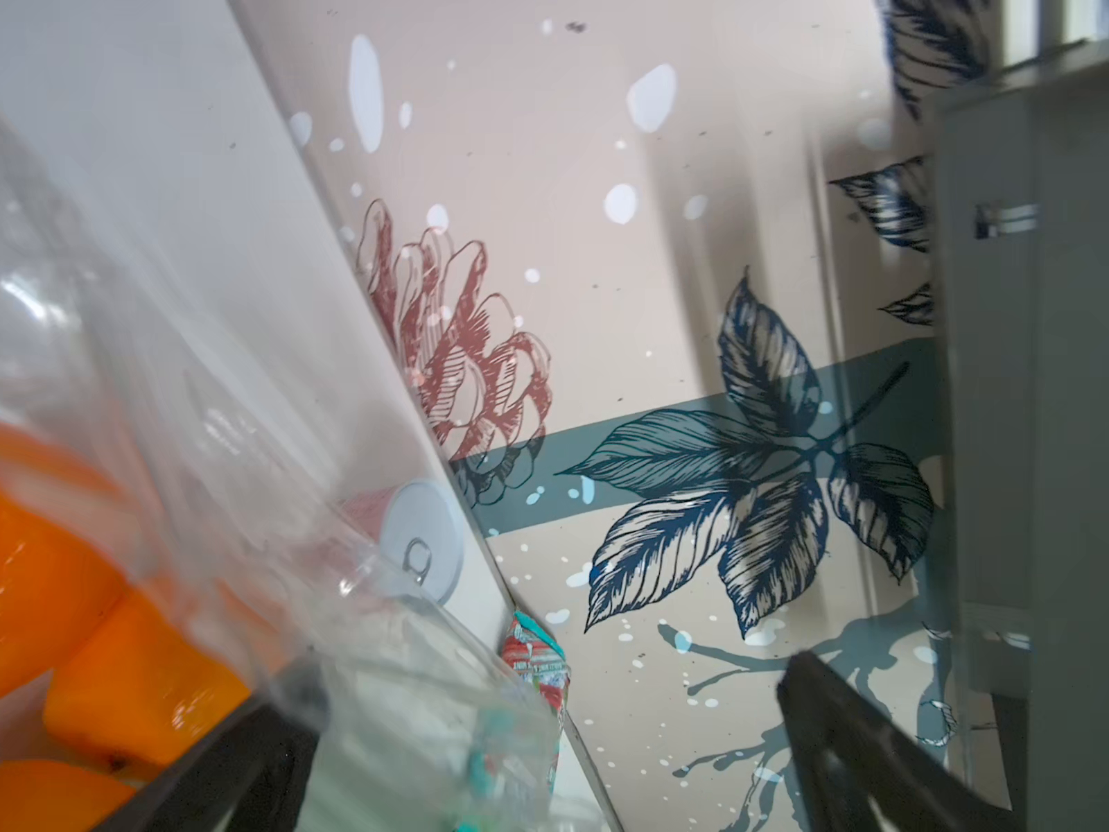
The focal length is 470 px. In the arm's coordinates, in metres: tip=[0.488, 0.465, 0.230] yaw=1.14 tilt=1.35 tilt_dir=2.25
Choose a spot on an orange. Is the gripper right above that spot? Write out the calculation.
Orange: at (28, 795)
Spot straight below the gripper: (134, 699)
Gap right in the picture ≈ -0.018 m
Gap up in the picture ≈ -0.023 m
Picture right, in the arm's axes = (cos(yaw), sin(yaw)) = (cos(1.14), sin(1.14)) = (0.418, 0.909)
Picture up, in the arm's axes = (-sin(yaw), cos(yaw)) = (-0.909, 0.418)
Move = gap right × picture right + gap up × picture up = -0.018 × (0.418, 0.909) + (-0.023) × (-0.909, 0.418) = (0.013, -0.026) m
Target = tip + move = (0.488, 0.465) + (0.013, -0.026) = (0.501, 0.439) m
Length of the move = √(0.013² + (-0.026)²) = 0.029 m
Lined up (within 0.02 m)? 0.029 ≥ 0.02, so no
